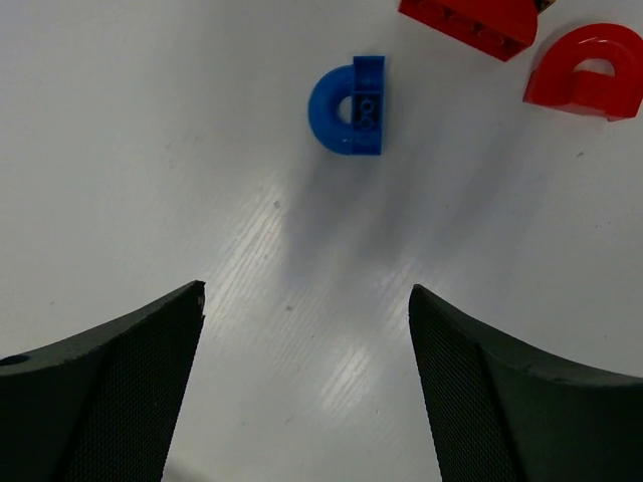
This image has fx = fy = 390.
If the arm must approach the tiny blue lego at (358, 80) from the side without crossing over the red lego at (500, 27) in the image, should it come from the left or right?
Left
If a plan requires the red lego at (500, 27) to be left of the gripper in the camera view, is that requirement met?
No
